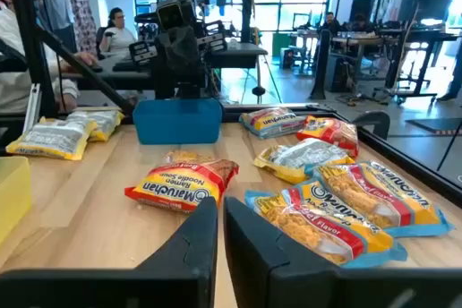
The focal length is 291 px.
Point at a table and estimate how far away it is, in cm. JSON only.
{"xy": [90, 236], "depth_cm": 34.8}
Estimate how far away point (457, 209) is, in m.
0.39
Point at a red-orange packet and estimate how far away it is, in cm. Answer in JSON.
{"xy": [178, 188], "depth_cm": 37.5}
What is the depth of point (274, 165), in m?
0.47
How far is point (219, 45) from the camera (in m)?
0.54
